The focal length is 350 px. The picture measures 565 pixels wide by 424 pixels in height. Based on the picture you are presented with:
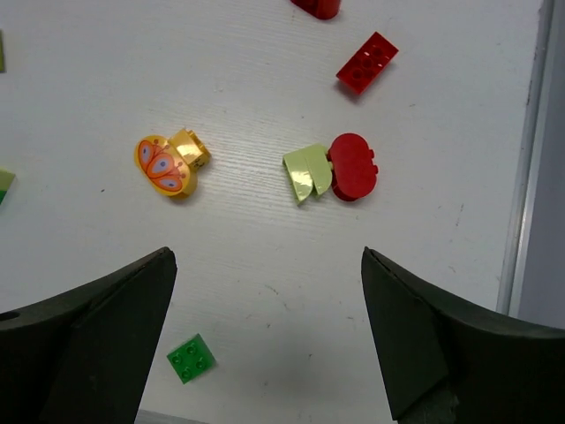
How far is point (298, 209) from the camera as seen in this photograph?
0.36 meters

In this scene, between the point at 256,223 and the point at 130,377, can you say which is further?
the point at 256,223

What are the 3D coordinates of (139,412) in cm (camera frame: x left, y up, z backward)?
(14.1, -19.3, -33.9)

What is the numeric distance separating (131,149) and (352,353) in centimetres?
30.9

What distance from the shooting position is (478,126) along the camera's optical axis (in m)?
0.37

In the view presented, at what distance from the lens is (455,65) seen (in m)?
0.37

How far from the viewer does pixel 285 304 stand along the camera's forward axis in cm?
35.0

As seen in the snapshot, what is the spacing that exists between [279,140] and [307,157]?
0.159 feet

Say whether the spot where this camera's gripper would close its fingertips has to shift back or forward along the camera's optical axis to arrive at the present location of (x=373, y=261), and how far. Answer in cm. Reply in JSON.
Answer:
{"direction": "back", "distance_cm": 1.9}

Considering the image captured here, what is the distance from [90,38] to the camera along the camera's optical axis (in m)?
0.36

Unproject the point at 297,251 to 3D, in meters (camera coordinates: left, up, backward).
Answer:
(-0.015, -0.035, -0.354)

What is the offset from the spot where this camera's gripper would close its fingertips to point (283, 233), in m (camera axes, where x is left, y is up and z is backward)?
(-0.007, 0.000, -0.206)

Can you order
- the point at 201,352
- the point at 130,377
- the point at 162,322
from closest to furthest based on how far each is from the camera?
the point at 130,377
the point at 162,322
the point at 201,352

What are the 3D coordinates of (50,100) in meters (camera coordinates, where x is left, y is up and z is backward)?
(0.244, 0.123, -0.359)

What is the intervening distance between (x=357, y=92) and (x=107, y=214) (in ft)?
0.93

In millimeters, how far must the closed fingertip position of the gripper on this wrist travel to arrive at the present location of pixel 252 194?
213

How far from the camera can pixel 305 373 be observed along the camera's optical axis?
0.34m

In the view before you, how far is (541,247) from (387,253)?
0.562ft

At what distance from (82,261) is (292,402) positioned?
0.25 meters

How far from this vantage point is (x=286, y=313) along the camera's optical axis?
0.35m

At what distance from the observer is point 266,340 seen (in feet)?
1.14

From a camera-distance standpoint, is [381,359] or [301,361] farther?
[301,361]

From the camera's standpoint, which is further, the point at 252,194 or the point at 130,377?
the point at 252,194

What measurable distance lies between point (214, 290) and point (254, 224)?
7.8 cm

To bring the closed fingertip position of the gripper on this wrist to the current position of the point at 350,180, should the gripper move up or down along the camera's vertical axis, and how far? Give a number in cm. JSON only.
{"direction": "up", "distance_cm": 5.1}

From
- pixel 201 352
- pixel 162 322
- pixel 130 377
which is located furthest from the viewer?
pixel 201 352

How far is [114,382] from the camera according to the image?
9.5cm
